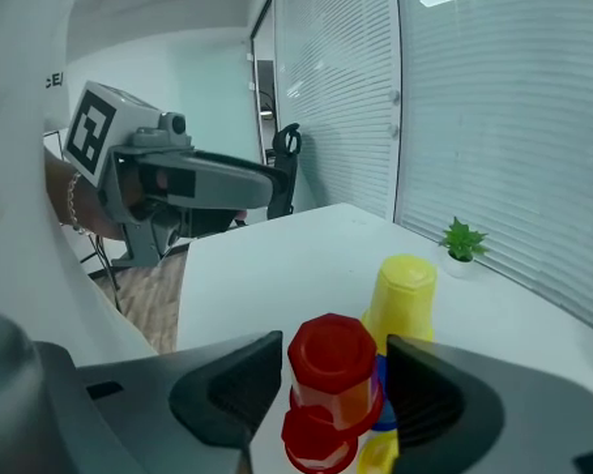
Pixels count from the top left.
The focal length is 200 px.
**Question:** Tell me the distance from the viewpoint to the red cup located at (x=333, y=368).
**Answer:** 69 millimetres

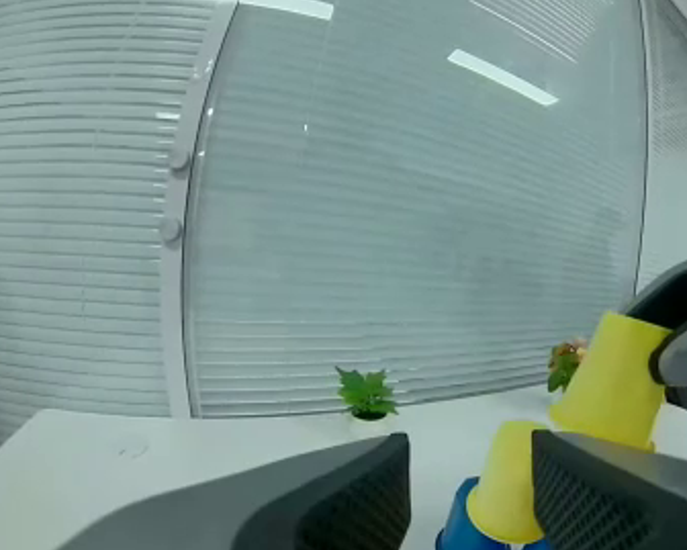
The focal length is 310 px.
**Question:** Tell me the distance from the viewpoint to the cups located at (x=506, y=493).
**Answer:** 164 millimetres

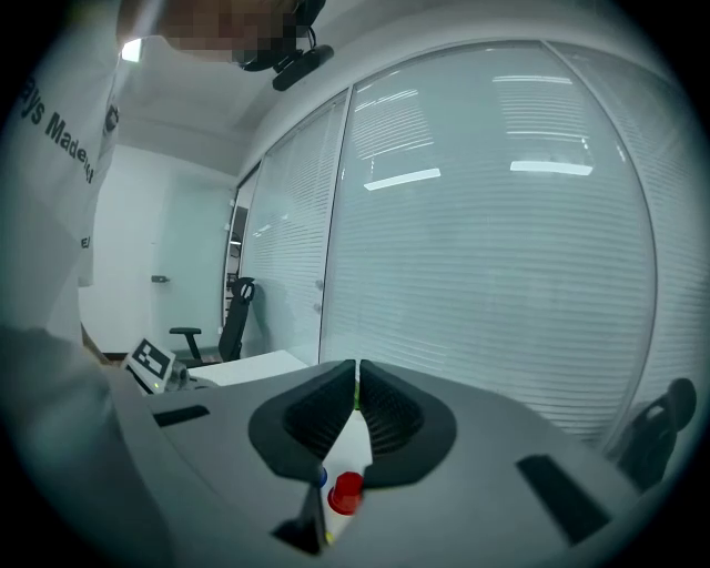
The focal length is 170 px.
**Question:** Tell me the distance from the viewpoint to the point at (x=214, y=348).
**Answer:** 1754 millimetres

